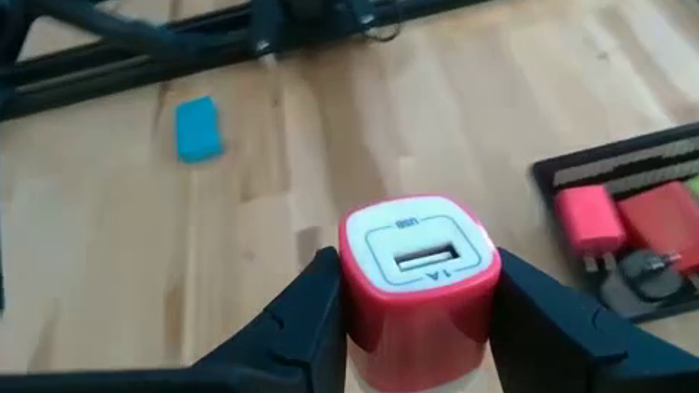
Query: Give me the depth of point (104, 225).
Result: 42.3 cm
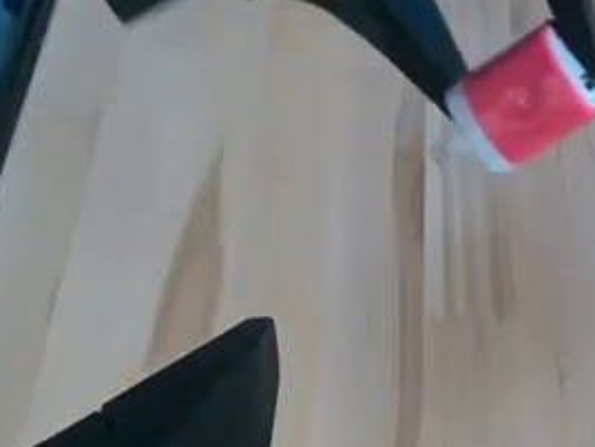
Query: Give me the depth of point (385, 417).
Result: 29.2 cm
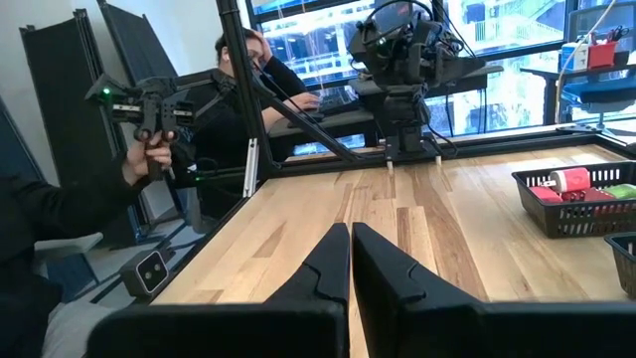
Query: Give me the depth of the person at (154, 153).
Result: 56.0 cm
